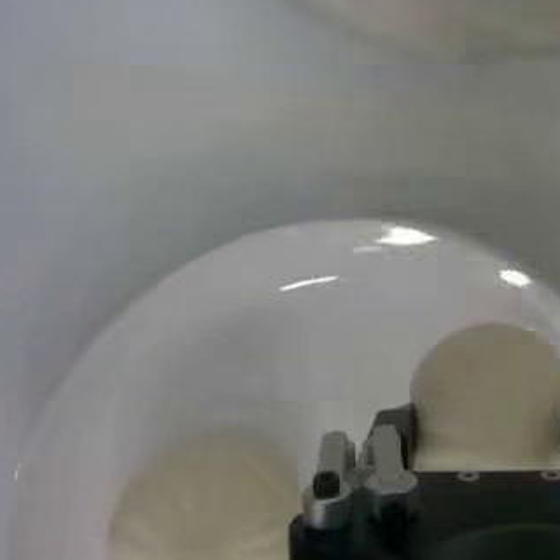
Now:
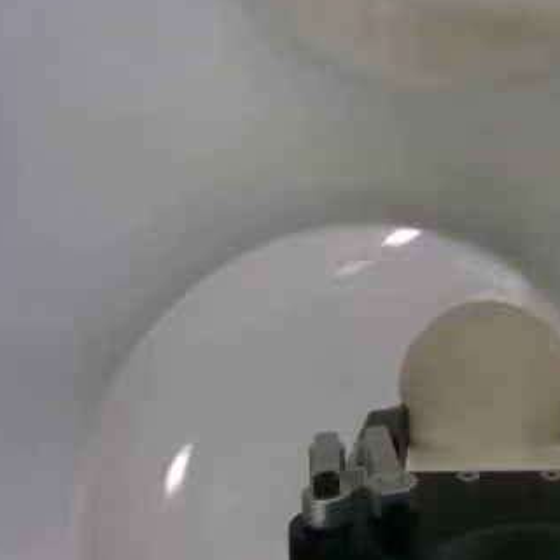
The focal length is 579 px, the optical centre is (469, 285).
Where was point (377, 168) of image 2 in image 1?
[387, 150]
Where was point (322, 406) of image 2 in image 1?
[309, 432]
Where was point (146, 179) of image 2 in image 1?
[107, 151]
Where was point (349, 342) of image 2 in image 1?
[344, 357]
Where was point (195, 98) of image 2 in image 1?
[170, 55]
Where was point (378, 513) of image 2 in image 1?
on the gripper
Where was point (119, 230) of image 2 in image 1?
[74, 211]
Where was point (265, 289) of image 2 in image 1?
[244, 293]
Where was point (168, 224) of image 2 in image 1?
[133, 207]
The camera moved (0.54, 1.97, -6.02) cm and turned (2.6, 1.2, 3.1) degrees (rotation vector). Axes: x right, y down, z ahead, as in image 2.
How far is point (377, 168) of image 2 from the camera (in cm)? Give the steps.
In image 1: (387, 150)
Lens distortion: small
With the camera's turn undone = (387, 150) rotated by (-2.6, -1.2, -3.1) degrees = (369, 182)
Shift in y = 182 − 168 = 14 px
Pixels from centre = 182 − 285 = -103 px
Depth = (focal length × move down − pixels from centre × move ahead) ÷ shift = (579 × 1.97 − (-103) × (-6.02)) ÷ 14 = (1140.63 − 620.06) ÷ 14 = 520.57 ÷ 14 = 37.2 cm
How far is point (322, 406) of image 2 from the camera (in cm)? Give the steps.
In image 1: (309, 432)
Lens distortion: small
With the camera's turn undone = (309, 432) rotated by (-2.6, -1.2, -3.1) degrees = (303, 470)
Shift in y = 470 − 406 = 64 px
Pixels from centre = 470 − 285 = 185 px
Depth = (focal length × move down − pixels from centre × move ahead) ÷ shift = (579 × 1.97 − 185 × (-6.02)) ÷ 64 = (1140.63 − (-1113.7)) ÷ 64 = 2254.33 ÷ 64 = 35.2 cm
